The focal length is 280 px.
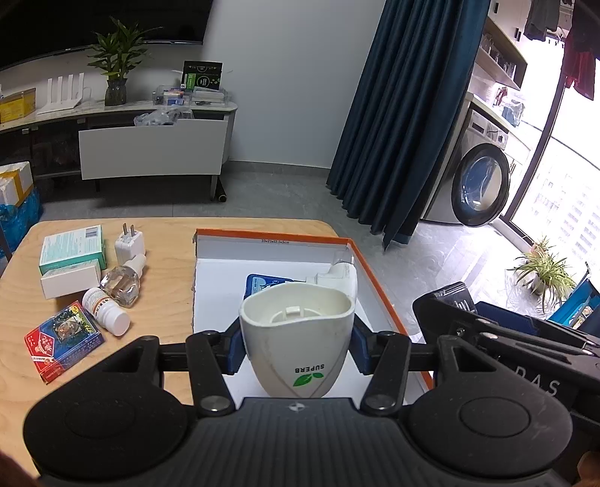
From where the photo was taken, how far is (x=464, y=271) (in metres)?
1.360

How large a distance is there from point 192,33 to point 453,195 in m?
1.674

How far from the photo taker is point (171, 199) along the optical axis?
1205mm

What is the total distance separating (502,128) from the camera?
54.94 inches

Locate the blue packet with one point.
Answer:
(262, 283)

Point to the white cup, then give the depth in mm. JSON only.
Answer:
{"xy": [296, 337], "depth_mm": 103}

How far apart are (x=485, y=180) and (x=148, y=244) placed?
5.701 feet

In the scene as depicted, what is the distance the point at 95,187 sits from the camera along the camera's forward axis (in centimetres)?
111.8

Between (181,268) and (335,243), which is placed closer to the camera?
(181,268)

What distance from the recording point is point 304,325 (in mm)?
102

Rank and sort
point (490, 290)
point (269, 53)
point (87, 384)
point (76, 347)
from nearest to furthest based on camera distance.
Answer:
point (87, 384)
point (76, 347)
point (269, 53)
point (490, 290)

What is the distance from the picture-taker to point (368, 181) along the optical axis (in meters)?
1.348

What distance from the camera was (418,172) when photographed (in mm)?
1065

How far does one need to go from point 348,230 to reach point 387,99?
0.695 metres

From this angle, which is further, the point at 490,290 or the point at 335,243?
the point at 490,290

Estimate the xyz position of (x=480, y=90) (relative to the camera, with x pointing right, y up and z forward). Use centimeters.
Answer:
(165.5, 150.9, 181.0)

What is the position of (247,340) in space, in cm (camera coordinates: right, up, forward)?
(-2.1, -3.4, 10.8)

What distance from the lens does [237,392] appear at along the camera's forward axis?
0.241m

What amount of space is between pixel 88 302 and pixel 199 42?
132.6 centimetres
